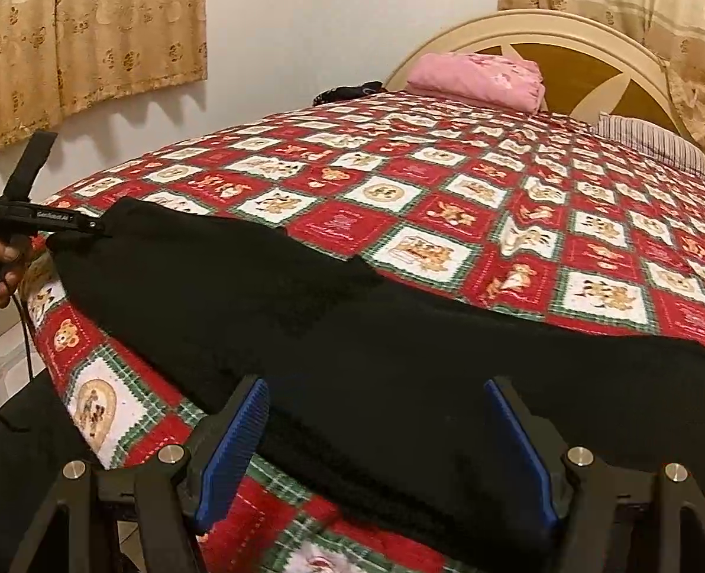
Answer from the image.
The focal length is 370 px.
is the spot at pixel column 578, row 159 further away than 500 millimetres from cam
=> yes
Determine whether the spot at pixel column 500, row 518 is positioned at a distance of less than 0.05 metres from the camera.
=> no
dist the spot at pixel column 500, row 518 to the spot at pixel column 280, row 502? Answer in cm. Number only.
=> 9.9
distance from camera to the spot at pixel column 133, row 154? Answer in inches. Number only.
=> 50.8
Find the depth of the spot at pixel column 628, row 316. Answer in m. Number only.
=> 0.218
